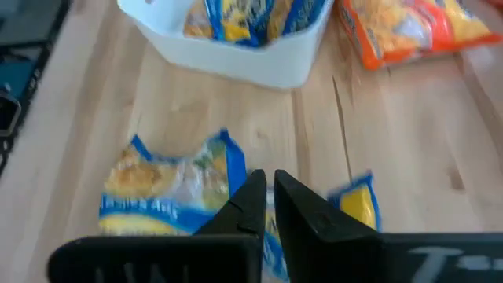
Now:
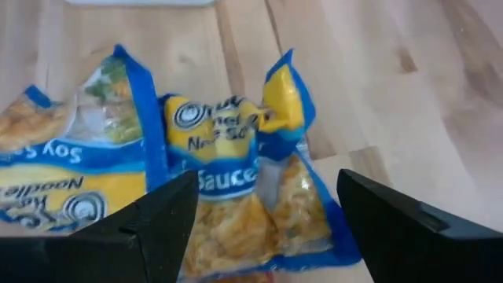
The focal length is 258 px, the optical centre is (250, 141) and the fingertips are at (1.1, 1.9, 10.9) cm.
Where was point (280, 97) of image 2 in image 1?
[359, 211]
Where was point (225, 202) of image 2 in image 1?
out of view
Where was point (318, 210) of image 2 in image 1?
out of view
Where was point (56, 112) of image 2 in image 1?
[158, 167]
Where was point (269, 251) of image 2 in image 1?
out of view
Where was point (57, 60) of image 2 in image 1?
[150, 109]
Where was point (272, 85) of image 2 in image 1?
[352, 198]
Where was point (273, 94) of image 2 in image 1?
[352, 207]
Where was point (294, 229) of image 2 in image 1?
out of view
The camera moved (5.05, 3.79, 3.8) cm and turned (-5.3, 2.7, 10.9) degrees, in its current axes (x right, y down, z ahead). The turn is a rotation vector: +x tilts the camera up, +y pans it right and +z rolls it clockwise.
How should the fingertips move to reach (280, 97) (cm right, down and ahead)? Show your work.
Same point in image 1: (359, 211)
Lens distortion: small
With the camera's turn undone = (359, 211) rotated by (5.3, -2.7, -10.9) degrees = (352, 165)
Disparity in x = 352 − 280 = 72 px
Pixels from centre = 352 − 250 = 102 px
Depth = (focal length × move right − pixels from centre × move ahead) ÷ disparity = (258 × 5.05 − 102 × 3.8) ÷ 72 = (1302.9 − 387.6) ÷ 72 = 915.3 ÷ 72 = 12.7 cm
Right of the camera = (x − centre x) × depth ÷ focal length = (280 − 250) × 12.7 ÷ 258 = 1.5 cm
Down from the camera = (y − centre y) × depth ÷ focal length = (97 − 141) × 12.7 ÷ 258 = -2.2 cm
Offset = (right, down, depth) − fingertips = (1.5, -2.2, 12.7) − (1.1, 1.9, 10.9) = (0.4, -4.1, 1.8) cm
Is that point where the fingertips would close? no
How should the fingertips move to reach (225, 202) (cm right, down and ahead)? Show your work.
Same point in image 1: out of view, so can't triangulate
Depth ≈ 11.6 cm
Right of the camera = (x − centre x) × depth ÷ focal length = (225 − 250) × 11.6 ÷ 258 = -1.1 cm
Down from the camera = (y − centre y) × depth ÷ focal length = (202 − 141) × 11.6 ÷ 258 = 2.7 cm
Offset = (right, down, depth) − fingertips = (-1.1, 2.7, 11.6) − (1.1, 1.9, 10.9) = (-2.2, 0.8, 0.7) cm
Is that point where the fingertips would close? maybe
